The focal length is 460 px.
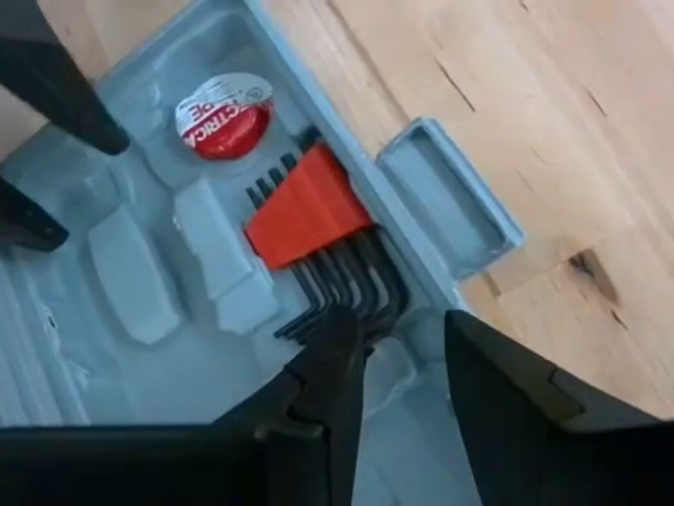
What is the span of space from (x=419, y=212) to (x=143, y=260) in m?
0.100

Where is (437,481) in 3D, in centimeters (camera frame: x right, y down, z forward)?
(2.8, 6.4, 12.6)

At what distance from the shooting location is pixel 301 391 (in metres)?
0.066

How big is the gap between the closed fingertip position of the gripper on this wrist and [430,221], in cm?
2.8

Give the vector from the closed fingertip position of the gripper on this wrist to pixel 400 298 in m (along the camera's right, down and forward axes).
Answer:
(0.001, -0.006, 0.020)

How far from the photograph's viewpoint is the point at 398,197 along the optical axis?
0.123 m

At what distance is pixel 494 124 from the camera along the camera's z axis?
14.1 cm

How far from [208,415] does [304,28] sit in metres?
0.140

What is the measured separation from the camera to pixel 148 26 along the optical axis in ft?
0.627

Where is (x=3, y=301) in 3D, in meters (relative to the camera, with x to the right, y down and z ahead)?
(-0.124, 0.018, 0.177)

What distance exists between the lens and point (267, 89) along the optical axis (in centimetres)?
15.1

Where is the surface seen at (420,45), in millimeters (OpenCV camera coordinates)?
(29, -70, 152)

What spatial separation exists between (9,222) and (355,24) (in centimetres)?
13.1

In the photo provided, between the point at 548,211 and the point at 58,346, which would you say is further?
the point at 58,346

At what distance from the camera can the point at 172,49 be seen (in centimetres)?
16.0

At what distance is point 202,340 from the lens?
157 millimetres

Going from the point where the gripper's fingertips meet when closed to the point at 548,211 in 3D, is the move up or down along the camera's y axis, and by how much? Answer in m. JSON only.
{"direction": "up", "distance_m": 0.031}

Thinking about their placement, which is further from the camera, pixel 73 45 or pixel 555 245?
pixel 73 45

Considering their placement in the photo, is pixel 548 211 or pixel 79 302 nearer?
pixel 548 211

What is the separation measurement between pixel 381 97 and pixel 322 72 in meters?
0.025

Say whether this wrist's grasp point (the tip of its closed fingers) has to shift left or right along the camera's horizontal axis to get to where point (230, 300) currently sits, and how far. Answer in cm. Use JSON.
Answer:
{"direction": "left", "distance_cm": 5.1}

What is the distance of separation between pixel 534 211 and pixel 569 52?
5.1cm

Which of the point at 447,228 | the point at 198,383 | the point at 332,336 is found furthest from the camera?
the point at 198,383

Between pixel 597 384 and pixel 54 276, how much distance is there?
190 mm

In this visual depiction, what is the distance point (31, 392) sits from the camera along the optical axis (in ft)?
0.549

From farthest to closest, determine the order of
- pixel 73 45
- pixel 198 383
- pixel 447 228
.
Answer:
pixel 73 45 → pixel 198 383 → pixel 447 228

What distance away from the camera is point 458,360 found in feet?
0.300
